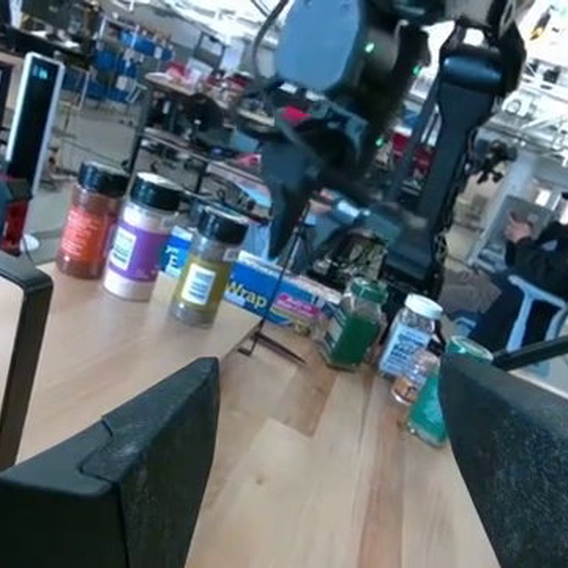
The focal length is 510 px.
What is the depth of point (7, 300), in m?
0.39
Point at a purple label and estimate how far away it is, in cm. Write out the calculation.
Position in the image: (139, 245)
Edges: (130, 277), (143, 228)
Span in pixels = √((143 − 130)² + (277 − 228)²) = 51 px
Physical span ≈ 4.6 cm
Depth = focal length × physical span ÷ span in pixels = 510 × 4.6 ÷ 51 = 46.0 cm
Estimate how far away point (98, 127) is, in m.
4.30
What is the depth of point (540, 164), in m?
4.09
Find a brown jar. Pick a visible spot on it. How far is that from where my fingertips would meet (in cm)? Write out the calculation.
Where the fingertips would meet: pixel (324, 378), depth ≈ 11.0 cm
Brown jar: pixel (101, 183), depth ≈ 44.9 cm
Ahead = object depth − fingertip depth = 44.9 − 11.0 = 33.9 cm
Right of the fingertips ≈ -16.5 cm
Down from the fingertips ≈ -11.2 cm
Total distance = √(ahead² + right² + down²) = √(33.9² + (-16.5)² + (-11.2)²) = 39.3 cm
